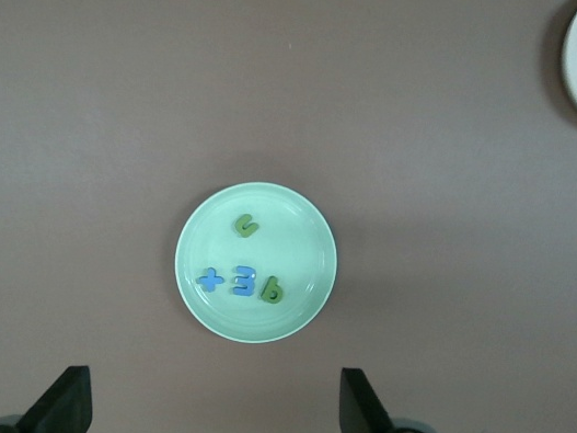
[INFO] the green plate at <256, 248> - width: 200 mm
[INFO] the green plate at <256, 248> z distance from camera: 542 mm
